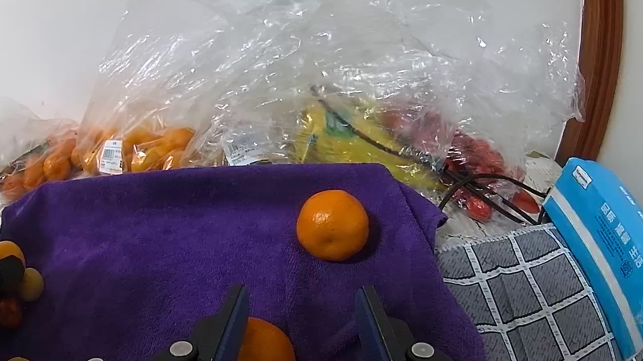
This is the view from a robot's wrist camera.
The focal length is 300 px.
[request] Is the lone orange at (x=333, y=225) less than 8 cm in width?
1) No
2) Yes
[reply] 2
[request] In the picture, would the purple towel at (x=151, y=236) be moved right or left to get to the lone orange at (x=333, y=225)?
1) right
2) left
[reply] 1
